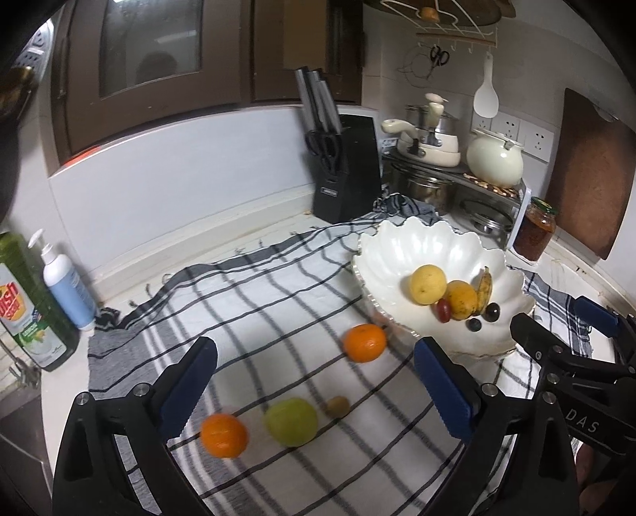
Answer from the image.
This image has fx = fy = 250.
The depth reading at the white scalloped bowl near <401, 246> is 0.397 metres.
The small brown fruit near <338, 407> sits 0.213 metres from the camera.
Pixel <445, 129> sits 0.465 metres from the camera.
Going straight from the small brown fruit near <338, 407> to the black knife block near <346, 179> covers 0.402 metres.
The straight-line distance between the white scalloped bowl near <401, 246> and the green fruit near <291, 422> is 0.323 metres.
